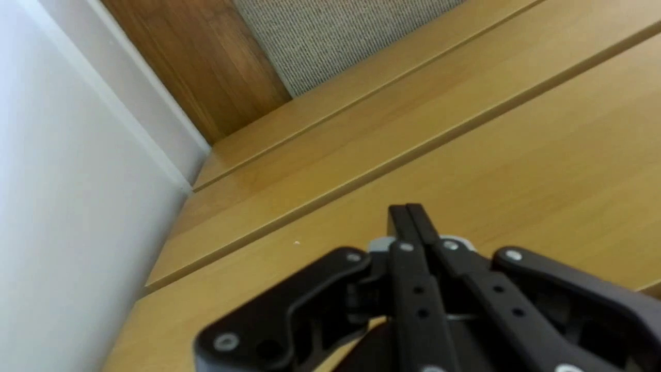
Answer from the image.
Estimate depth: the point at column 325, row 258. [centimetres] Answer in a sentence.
It's about 11.7 cm away.
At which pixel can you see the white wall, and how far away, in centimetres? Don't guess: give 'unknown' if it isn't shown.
column 67, row 206, 51.1 cm
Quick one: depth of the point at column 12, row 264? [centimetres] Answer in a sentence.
It's 41.8 cm away.
